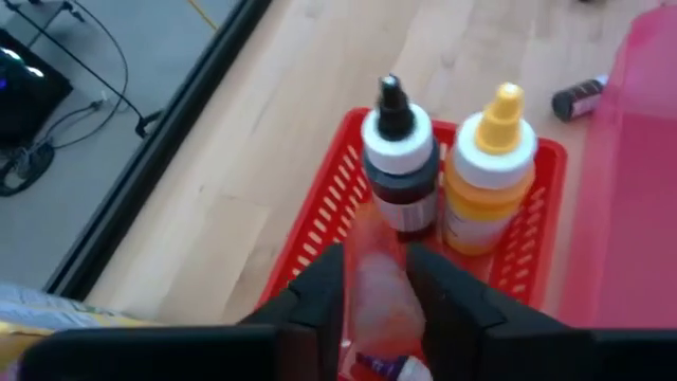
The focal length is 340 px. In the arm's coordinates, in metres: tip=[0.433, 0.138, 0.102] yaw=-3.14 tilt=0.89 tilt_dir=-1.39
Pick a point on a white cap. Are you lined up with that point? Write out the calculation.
White cap: at (379, 302)
Going straight down, the gripper lands at: (398, 313)
Error right in the picture: about 0.003 m
Error up in the picture: about -0.018 m (measured parallel to the ground, though from here the point appears above the landing spot)
Picture right, in the arm's axes = (cos(yaw), sin(yaw)) = (cos(-3.14), sin(-3.14)) = (-1.000, -0.002)
Picture up, in the arm's axes = (-sin(yaw), cos(yaw)) = (0.002, -1.000)
Move = error right * picture right + error up * picture up = 0.003 * (-1.000, -0.002) + (-0.018) * (0.002, -1.000) = (-0.003, 0.018) m
Target = tip + move = (0.433, 0.138) + (-0.003, 0.018) = (0.430, 0.156) m
Distance to move = sqrt((-0.003)^2 + 0.018^2) = 0.018 m
Lined up (within 0.02 m)? 0.018 < 0.02, so yes
